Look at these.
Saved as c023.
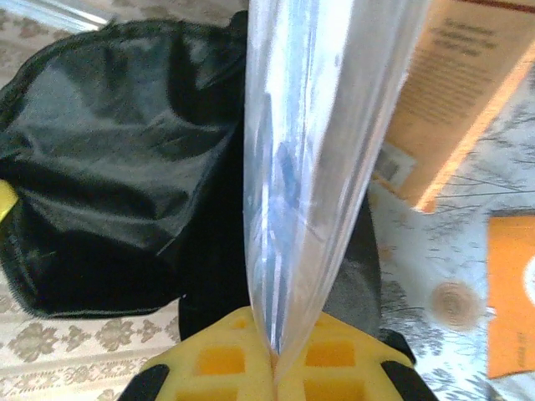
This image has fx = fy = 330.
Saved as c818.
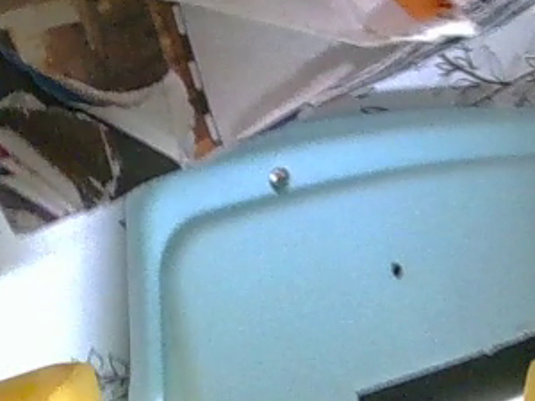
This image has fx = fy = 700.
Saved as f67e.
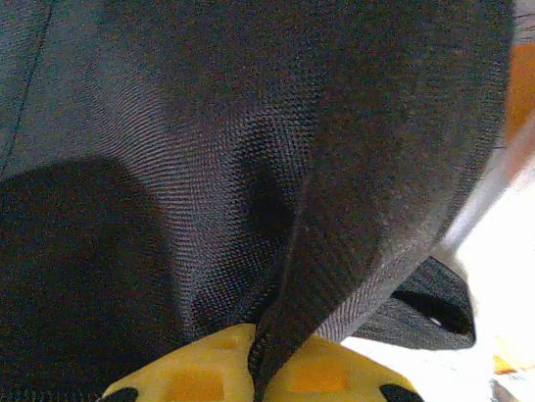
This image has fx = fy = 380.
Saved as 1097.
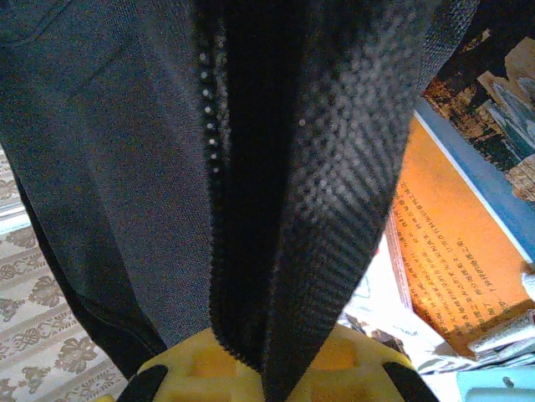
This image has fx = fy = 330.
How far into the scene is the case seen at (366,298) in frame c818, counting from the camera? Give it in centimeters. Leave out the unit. 12.0
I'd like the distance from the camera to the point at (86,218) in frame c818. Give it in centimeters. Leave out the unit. 11.2
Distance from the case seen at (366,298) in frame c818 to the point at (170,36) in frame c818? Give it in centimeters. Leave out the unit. 5.7
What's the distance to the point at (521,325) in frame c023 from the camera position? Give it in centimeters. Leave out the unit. 22.4
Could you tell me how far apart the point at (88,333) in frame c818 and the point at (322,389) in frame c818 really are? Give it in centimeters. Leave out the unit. 4.1
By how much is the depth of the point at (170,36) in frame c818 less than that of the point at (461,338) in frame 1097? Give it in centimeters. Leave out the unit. 4.0
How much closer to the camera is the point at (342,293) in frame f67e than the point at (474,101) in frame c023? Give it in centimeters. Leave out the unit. 17.7
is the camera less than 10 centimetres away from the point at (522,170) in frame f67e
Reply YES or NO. NO.
